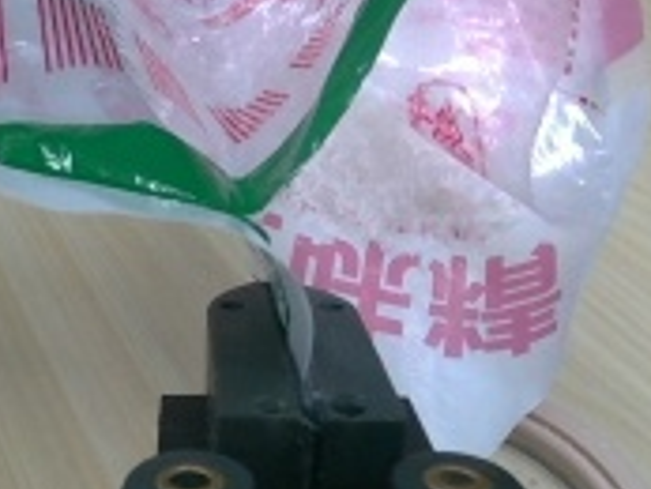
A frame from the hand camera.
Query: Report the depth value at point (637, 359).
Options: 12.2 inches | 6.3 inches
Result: 12.2 inches
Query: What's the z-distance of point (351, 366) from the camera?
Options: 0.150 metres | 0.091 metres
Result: 0.091 metres
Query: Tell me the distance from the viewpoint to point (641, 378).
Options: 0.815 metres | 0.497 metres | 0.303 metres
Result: 0.303 metres
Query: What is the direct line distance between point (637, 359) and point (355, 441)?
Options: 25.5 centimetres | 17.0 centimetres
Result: 25.5 centimetres
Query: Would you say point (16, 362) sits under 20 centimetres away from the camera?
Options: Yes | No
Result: No
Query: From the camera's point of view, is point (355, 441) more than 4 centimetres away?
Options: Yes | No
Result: Yes
